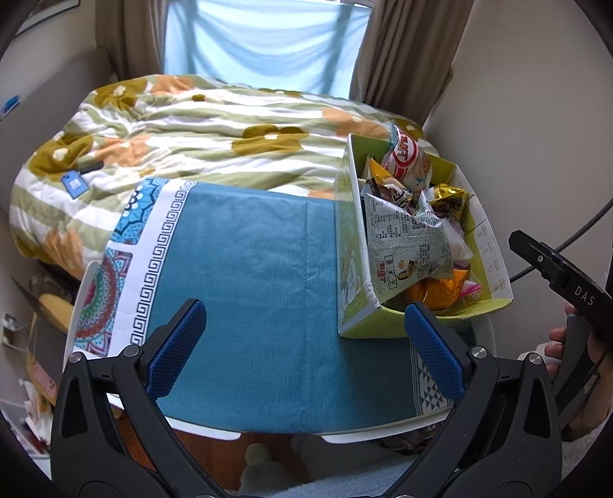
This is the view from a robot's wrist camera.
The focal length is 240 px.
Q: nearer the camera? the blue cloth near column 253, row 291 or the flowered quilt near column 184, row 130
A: The blue cloth
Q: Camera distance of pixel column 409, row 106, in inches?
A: ~46.9 inches
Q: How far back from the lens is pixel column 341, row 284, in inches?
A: ~12.5 inches
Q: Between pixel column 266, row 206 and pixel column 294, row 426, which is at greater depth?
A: Pixel column 266, row 206
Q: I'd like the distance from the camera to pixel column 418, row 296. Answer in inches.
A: ~10.1 inches
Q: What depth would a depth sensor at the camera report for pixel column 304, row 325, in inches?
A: ~12.2 inches
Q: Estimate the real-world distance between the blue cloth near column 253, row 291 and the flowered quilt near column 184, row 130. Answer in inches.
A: ~32.2 inches
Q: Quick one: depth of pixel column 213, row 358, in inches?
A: ~10.2 inches
